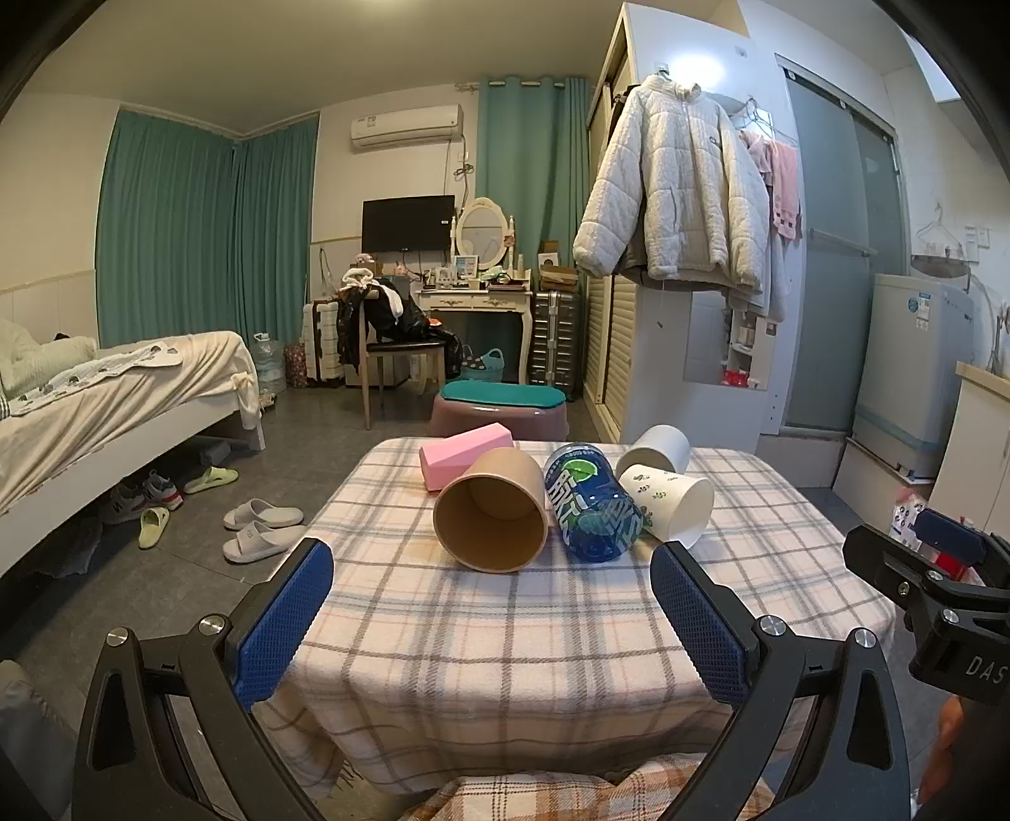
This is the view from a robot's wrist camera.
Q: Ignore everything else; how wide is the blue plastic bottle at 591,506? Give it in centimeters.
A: 6.1 cm
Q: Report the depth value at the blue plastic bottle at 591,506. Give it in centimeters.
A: 29.0 cm
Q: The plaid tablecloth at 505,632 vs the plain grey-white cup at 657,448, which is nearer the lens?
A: The plaid tablecloth
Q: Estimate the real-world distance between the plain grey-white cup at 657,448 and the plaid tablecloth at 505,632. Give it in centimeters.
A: 23.9 cm
